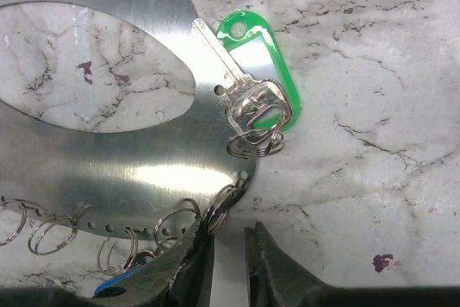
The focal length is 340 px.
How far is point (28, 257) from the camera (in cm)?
17.8
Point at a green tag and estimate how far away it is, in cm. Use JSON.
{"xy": [245, 34], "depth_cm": 13.0}
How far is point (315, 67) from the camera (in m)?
0.129
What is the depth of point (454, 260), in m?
0.140
